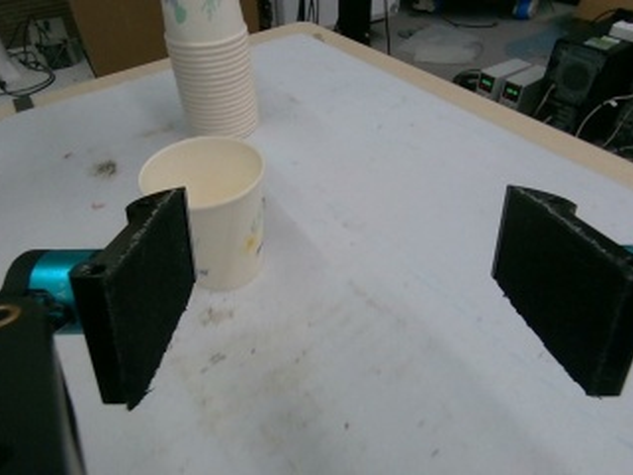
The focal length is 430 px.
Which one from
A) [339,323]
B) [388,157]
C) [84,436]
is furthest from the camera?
[388,157]

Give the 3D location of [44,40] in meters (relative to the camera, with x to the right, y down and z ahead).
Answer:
(-1.210, -0.876, 1.878)

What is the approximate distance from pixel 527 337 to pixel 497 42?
94.82 inches

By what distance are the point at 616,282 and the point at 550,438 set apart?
7.09 inches

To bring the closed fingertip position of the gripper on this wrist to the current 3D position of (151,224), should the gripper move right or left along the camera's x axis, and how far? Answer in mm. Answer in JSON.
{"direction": "left", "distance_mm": 41}

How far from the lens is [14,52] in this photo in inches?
75.49

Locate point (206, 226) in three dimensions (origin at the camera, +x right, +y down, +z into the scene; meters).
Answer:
(-0.061, -0.006, 0.238)

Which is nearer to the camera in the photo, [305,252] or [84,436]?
[84,436]

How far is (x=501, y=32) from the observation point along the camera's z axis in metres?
2.346

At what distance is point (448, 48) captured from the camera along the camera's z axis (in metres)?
2.214

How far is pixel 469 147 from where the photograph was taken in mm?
399

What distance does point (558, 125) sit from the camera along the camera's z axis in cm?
141.8

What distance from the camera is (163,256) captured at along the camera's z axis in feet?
0.304

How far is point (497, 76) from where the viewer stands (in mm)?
1611

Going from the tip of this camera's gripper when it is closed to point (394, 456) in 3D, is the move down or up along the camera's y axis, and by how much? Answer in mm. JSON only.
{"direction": "down", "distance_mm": 100}

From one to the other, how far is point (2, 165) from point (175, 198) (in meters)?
0.401

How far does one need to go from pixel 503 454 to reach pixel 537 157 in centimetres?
27.1

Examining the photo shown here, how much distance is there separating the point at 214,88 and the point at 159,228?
31.8cm

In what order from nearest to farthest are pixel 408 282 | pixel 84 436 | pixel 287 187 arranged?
pixel 84 436 < pixel 408 282 < pixel 287 187

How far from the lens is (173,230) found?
9.9 centimetres

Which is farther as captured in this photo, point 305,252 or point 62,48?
point 62,48

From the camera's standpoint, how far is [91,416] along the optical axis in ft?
0.743

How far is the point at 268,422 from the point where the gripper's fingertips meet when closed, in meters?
0.146

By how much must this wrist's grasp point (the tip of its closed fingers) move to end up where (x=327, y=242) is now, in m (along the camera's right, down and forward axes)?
(0.001, -0.003, 0.203)

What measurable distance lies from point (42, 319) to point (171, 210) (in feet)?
0.128

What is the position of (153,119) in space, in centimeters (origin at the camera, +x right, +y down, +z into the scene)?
(-17.3, -12.5, 45.1)
